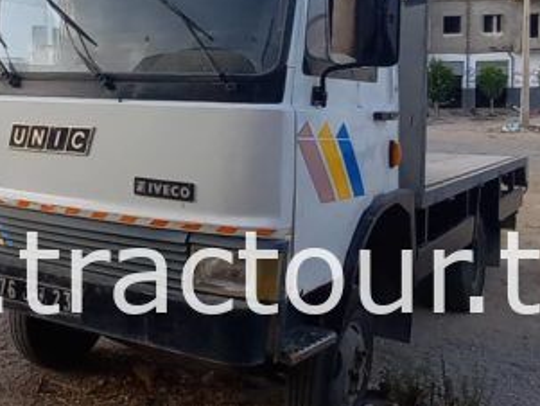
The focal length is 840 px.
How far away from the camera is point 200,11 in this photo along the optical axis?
340cm

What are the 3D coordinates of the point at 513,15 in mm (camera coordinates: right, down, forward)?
(12684, -9947, 46008)

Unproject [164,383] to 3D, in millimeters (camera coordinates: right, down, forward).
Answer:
(-588, 984, 4648)

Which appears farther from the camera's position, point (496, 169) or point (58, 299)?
point (496, 169)

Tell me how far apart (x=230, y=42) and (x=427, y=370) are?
2.58 meters

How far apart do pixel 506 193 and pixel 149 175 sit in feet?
16.7

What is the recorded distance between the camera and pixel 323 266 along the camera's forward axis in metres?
3.56

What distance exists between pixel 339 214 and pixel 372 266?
70 centimetres

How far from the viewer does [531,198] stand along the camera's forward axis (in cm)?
1377

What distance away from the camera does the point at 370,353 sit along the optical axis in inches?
168

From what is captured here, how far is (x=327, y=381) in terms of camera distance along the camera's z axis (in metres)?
3.84

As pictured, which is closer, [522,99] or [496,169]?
[496,169]

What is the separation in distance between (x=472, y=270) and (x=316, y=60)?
3783 millimetres

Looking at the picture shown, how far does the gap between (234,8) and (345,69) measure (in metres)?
0.56

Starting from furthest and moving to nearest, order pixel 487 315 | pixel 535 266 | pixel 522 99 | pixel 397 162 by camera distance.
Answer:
pixel 522 99 > pixel 535 266 > pixel 487 315 > pixel 397 162

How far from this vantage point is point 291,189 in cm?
325

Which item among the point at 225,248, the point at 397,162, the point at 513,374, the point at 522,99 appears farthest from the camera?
the point at 522,99

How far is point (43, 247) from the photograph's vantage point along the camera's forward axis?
3.55 meters

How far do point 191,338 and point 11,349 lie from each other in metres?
2.28

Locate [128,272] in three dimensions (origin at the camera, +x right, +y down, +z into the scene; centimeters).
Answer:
(-57, 28, 336)

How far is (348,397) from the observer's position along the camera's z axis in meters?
4.15

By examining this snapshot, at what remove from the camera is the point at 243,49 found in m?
3.29

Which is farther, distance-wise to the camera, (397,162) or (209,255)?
(397,162)
